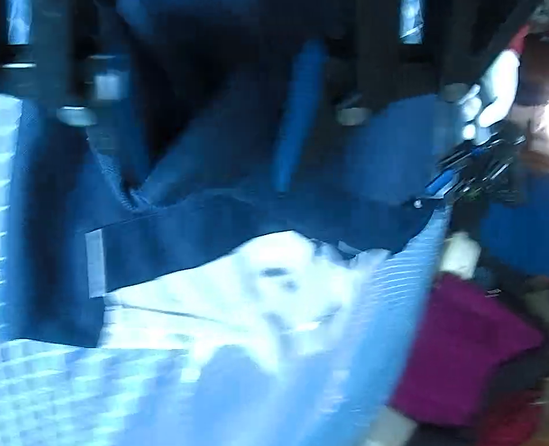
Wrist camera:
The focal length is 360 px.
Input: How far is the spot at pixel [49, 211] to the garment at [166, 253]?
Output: 77 millimeters.
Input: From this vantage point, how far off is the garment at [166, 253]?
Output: 204 millimeters.
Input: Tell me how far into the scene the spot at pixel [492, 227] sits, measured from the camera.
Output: 1035 millimeters.
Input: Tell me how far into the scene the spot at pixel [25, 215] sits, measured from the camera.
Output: 137 millimeters.
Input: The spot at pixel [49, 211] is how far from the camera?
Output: 146 millimeters.
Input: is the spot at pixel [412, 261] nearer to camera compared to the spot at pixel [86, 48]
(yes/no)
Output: No.
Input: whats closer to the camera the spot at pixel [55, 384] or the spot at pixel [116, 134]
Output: The spot at pixel [116, 134].
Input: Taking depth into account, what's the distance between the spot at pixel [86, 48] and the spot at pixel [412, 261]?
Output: 685 millimeters.
